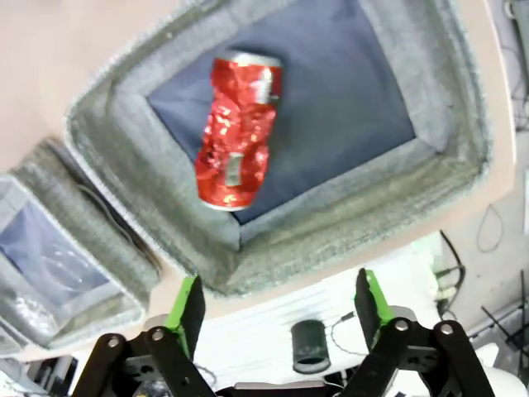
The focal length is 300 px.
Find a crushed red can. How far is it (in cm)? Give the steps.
Position in the image: (232, 159)
Edge pixels: (206, 126), (267, 137)
Size in pixels = √((267 - 206)² + (137 - 126)²) = 62 px
Real size ≈ 4.9 cm
Depth = focal length × real size / size in pixels = 300 × 4.9 / 62 = 23.7 cm
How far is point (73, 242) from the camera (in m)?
0.24
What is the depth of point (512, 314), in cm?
176.9
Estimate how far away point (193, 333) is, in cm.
11.6
